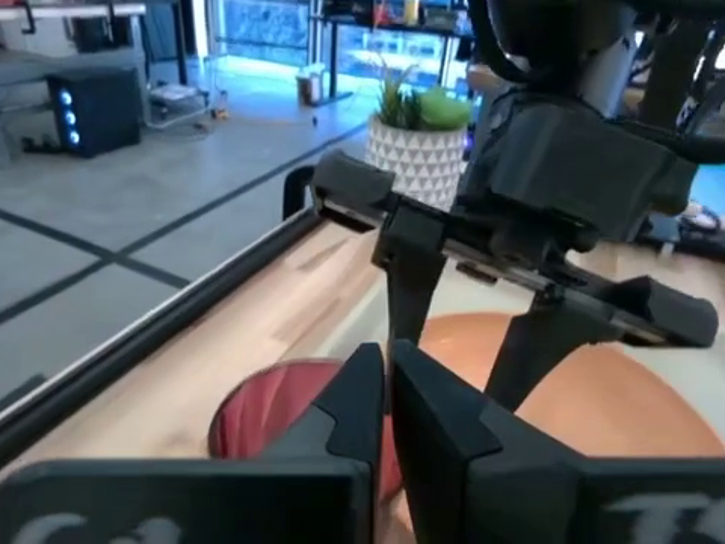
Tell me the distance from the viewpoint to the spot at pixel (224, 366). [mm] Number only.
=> 391
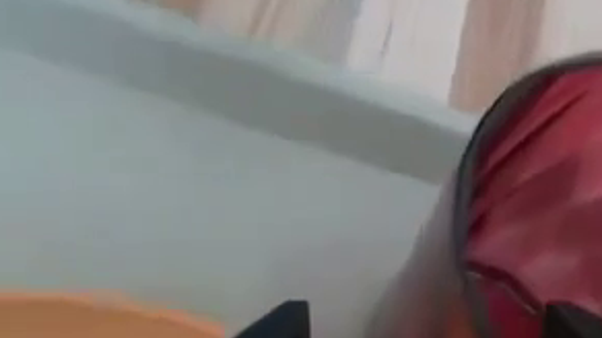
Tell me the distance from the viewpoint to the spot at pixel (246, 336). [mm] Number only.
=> 90
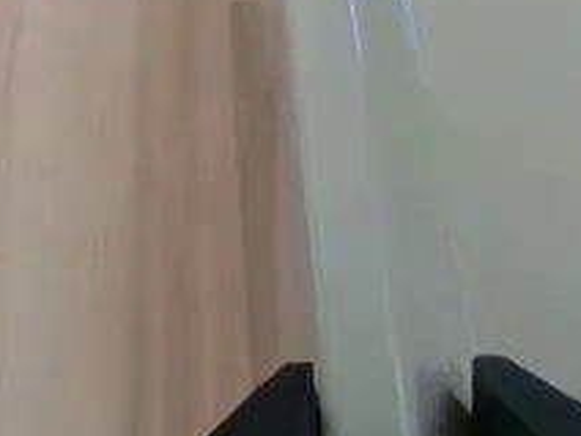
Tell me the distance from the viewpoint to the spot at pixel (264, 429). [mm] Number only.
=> 83
